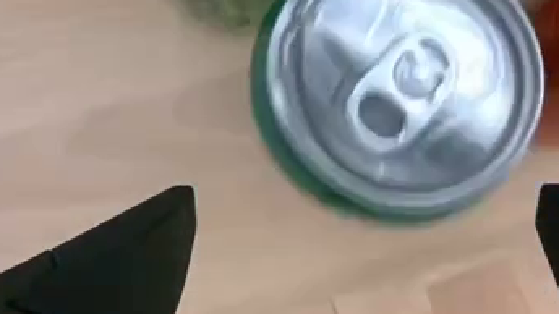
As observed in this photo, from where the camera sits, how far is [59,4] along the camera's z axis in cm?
24.0

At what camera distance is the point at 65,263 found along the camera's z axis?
0.075 m

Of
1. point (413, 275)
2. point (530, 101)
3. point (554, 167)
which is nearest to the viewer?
point (530, 101)

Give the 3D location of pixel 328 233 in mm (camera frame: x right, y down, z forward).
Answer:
(22, 34, 234)

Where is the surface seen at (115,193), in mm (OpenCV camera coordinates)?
(-72, 16, 241)

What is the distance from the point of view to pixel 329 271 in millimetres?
233

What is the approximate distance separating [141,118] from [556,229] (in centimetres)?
18.5

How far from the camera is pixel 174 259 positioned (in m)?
0.097

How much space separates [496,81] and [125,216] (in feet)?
0.240

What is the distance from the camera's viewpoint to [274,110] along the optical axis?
0.101 m

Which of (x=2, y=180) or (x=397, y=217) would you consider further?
(x=2, y=180)

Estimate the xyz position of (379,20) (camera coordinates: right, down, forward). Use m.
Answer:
(0.020, -0.026, 0.098)

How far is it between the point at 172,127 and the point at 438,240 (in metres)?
0.128

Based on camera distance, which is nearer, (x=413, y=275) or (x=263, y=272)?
(x=263, y=272)

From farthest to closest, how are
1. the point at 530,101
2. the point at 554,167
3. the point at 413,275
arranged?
the point at 413,275
the point at 554,167
the point at 530,101

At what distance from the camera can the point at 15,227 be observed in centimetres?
24.3

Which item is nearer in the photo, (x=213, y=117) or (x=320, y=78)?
(x=320, y=78)

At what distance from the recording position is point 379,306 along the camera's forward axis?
0.881 feet

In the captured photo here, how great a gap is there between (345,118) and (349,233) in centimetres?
14.0

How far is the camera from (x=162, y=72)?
0.238 metres

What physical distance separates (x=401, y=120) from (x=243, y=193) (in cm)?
14.4

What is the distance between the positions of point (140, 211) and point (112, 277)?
19mm

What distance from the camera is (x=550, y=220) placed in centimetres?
9.9
